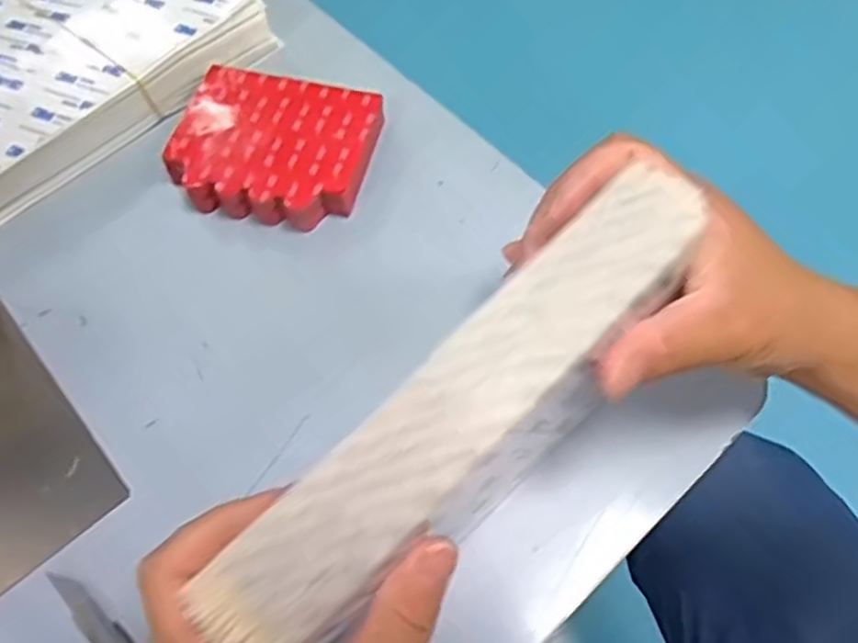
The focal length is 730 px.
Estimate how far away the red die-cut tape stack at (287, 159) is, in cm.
41.8
